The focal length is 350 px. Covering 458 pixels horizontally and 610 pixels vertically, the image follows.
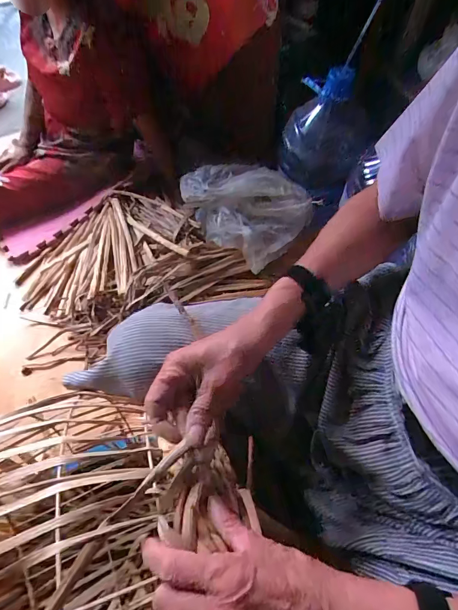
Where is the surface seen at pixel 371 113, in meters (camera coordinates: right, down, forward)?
(0.348, -0.468, 0.857)

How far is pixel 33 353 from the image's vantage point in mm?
943

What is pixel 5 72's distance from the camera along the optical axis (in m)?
1.473

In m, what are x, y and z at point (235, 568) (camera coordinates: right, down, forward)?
(0.005, 0.201, 0.267)

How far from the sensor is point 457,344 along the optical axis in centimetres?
29.7

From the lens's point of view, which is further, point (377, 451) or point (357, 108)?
point (357, 108)

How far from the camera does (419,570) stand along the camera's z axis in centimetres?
36.1

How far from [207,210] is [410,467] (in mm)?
829

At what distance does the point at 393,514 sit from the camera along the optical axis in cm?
40.1

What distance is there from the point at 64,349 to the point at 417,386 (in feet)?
2.858

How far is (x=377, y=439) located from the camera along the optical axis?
1.268 ft

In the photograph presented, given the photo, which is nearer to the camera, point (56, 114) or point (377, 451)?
point (377, 451)

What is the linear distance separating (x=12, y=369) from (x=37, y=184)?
0.561m

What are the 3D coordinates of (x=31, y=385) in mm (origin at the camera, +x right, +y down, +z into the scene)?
(-510, 209, 905)

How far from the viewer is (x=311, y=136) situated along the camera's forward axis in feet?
2.934

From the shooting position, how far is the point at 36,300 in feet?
3.353

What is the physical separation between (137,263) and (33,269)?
32.9 centimetres

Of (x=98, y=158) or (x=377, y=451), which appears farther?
(x=98, y=158)

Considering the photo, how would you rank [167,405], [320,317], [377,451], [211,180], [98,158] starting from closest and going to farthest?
[167,405] < [377,451] < [320,317] < [211,180] < [98,158]

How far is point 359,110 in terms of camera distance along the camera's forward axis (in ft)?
2.784

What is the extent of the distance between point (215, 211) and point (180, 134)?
1.018 feet

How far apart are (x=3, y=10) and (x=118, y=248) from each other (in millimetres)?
1764

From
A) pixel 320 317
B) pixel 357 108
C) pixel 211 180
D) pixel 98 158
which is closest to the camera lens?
pixel 320 317
